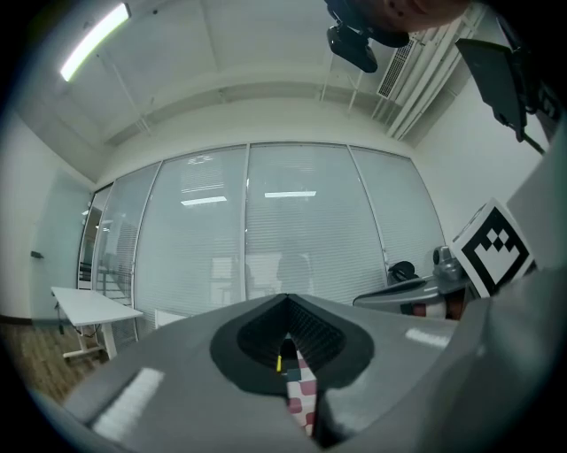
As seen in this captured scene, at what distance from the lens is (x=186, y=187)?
39.55 inches

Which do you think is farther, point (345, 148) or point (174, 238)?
point (345, 148)

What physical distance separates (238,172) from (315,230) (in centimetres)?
79.3

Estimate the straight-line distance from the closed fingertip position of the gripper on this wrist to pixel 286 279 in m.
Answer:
0.769

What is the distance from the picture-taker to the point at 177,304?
72.0cm

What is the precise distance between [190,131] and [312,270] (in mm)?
2050

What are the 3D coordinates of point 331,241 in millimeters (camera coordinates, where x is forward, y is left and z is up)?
(907, -330, -100)

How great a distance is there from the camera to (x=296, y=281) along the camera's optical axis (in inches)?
32.42

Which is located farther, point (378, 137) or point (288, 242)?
point (378, 137)

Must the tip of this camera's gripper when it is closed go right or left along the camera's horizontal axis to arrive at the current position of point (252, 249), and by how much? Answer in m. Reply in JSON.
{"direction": "left", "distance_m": 0.221}

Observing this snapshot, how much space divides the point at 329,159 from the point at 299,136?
0.411 metres

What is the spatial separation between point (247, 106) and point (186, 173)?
1250 millimetres

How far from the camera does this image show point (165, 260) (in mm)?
806

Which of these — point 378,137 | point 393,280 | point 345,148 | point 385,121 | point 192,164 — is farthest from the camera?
point 385,121

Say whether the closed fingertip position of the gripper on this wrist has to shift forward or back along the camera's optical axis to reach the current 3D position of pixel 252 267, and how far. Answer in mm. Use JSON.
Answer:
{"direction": "forward", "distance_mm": 731}

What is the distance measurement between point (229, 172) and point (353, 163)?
3.804 feet

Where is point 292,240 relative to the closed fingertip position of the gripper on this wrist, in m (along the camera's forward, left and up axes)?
(0.794, -0.047, -0.032)

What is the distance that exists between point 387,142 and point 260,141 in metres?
1.615

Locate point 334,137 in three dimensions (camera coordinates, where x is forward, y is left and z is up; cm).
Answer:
(124.5, -54.0, 98.4)

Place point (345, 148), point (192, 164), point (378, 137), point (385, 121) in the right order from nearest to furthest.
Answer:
1. point (192, 164)
2. point (345, 148)
3. point (378, 137)
4. point (385, 121)

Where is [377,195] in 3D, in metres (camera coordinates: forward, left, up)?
(1.043, -0.835, 0.294)

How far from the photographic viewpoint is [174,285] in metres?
0.760

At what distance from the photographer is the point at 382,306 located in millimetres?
114

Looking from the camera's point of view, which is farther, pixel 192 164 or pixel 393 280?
pixel 192 164

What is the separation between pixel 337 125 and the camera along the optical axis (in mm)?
1325

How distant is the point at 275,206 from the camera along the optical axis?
3.201 feet

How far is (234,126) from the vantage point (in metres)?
1.257
